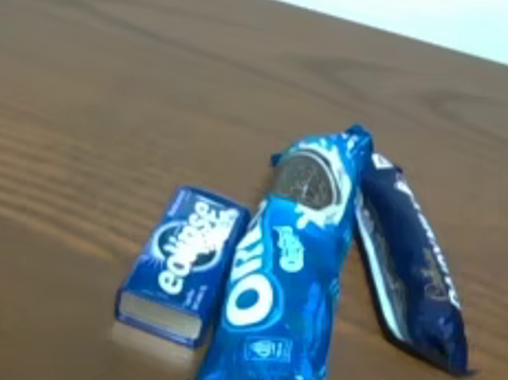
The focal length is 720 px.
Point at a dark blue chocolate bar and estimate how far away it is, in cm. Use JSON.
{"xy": [410, 275], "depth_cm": 33.0}
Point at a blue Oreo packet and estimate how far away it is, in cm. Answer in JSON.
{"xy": [267, 354], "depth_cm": 26.4}
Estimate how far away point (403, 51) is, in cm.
56.5
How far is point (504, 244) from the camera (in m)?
0.396
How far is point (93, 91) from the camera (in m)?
0.444
